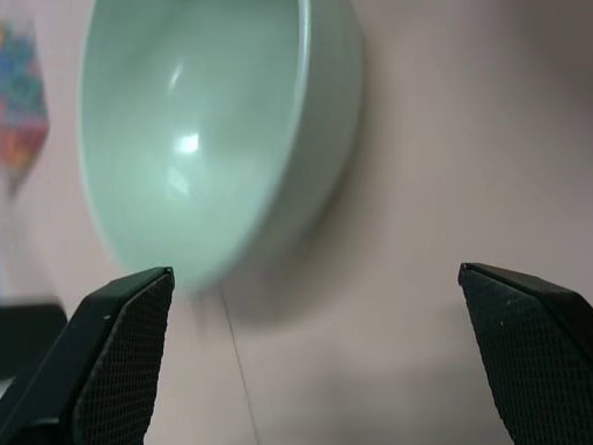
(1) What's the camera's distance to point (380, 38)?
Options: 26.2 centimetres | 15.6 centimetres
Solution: 15.6 centimetres
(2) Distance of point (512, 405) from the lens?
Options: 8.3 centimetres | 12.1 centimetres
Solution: 8.3 centimetres
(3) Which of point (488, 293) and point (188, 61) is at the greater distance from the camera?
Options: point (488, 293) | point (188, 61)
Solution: point (188, 61)
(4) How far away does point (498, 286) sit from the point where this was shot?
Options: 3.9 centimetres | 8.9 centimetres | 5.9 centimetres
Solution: 8.9 centimetres
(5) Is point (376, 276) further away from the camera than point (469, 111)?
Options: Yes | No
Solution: Yes
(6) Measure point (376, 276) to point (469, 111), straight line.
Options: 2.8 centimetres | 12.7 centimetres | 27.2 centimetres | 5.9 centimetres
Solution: 5.9 centimetres
